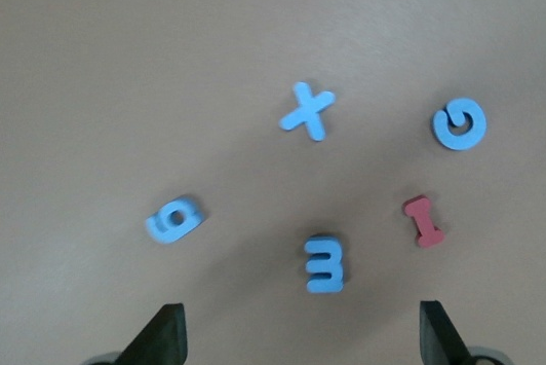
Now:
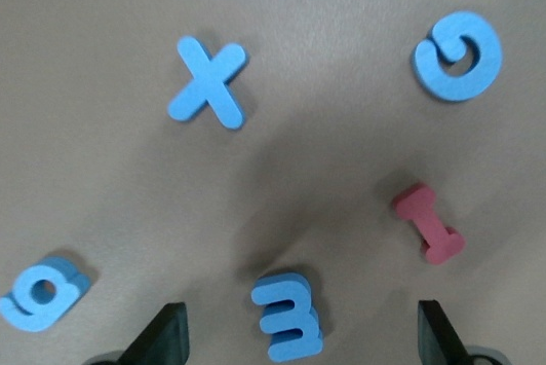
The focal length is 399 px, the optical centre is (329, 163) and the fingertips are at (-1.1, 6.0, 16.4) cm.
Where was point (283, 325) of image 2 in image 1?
[320, 269]
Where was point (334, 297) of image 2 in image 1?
[355, 257]
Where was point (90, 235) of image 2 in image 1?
[212, 189]
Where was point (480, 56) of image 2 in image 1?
[473, 126]
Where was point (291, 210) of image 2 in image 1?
[340, 196]
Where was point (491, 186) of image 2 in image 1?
[466, 206]
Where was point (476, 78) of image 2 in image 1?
[468, 138]
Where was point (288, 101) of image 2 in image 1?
[352, 130]
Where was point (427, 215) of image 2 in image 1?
[424, 216]
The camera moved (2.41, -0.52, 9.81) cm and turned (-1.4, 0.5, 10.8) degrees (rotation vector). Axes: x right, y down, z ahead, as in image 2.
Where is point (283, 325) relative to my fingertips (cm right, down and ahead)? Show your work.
Match in image 1: (320, 269)
Lens distortion: small
Corrected for the turn = (320, 269) rotated by (1.4, -0.5, -10.8) degrees = (336, 259)
Disparity in y = 259 - 325 = -66 px
Pixels from centre = 259 - 163 = 96 px
Depth = (focal length * move down - pixels from centre * move ahead) / disparity = (399 * (-0.52) - 96 * 9.81) / (-66) = (-207.48 - 941.76) / (-66) = -1149.24 / (-66) = 17.4 cm
Right of the camera = (x - centre x) * depth / focal length = (283 - 329) * 17.4 / 399 = -2.0 cm
Down from the camera = (y - centre y) * depth / focal length = (325 - 163) * 17.4 / 399 = 7.1 cm
Offset = (right, down, depth) - fingertips = (-2.0, 7.1, 17.4) - (-1.1, 6.0, 16.4) = (-0.9, 1.1, 1.0) cm
Between the fingers? maybe
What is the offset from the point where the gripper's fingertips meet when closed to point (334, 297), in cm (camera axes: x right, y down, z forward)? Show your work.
Match in image 1: (355, 257)
Lens distortion: small
Corrected for the turn = (355, 257) rotated by (1.4, -0.5, -10.8) degrees = (368, 241)
Disparity in y = 241 - 297 = -56 px
Pixels from centre = 241 - 163 = 78 px
Depth = (focal length * move down - pixels from centre * move ahead) / disparity = (399 * (-0.52) - 78 * 9.81) / (-56) = (-207.48 - 765.18) / (-56) = -972.66 / (-56) = 17.4 cm
Right of the camera = (x - centre x) * depth / focal length = (334 - 329) * 17.4 / 399 = 0.2 cm
Down from the camera = (y - centre y) * depth / focal length = (297 - 163) * 17.4 / 399 = 5.8 cm
Offset = (right, down, depth) - fingertips = (0.2, 5.8, 17.4) - (-1.1, 6.0, 16.4) = (1.3, -0.2, 1.0) cm
Between the fingers? maybe
